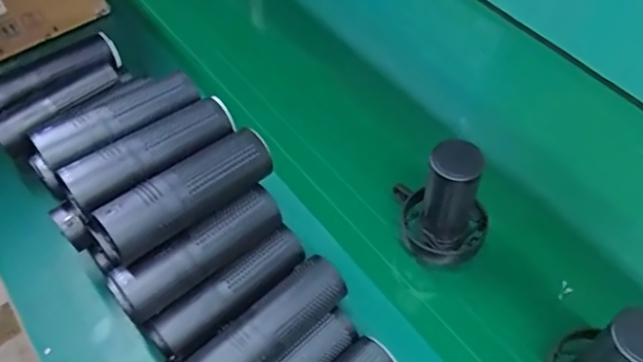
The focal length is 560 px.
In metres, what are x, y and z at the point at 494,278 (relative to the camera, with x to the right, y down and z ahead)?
(0.281, 0.159, 0.903)

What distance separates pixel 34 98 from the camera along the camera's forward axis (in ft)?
2.284

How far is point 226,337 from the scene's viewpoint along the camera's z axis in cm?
52.1

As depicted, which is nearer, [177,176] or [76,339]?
[177,176]

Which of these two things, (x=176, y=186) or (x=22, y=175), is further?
(x=22, y=175)

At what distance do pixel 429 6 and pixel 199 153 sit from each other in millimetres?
1133

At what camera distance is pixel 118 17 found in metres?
0.957

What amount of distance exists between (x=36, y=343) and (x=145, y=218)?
0.848 feet

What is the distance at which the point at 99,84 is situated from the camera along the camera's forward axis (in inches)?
27.98

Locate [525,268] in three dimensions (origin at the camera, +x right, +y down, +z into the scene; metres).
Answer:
(0.336, 0.144, 0.915)

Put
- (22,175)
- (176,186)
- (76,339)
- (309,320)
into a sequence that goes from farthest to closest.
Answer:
(22,175), (76,339), (309,320), (176,186)

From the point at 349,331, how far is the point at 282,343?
0.076 m

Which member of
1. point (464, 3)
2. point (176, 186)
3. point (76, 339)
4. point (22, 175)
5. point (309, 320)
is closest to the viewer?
point (176, 186)

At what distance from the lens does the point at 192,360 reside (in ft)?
1.663

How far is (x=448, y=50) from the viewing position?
1539mm

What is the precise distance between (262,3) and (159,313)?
1.498 m

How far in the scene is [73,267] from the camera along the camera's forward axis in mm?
668

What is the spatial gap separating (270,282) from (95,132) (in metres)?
0.227

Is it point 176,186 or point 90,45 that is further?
point 90,45

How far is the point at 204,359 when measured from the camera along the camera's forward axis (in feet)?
1.664

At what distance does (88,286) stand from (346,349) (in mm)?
315

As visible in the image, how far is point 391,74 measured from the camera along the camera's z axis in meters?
1.529

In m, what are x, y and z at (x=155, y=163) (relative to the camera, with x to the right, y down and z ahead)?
(-0.155, -0.016, 0.520)
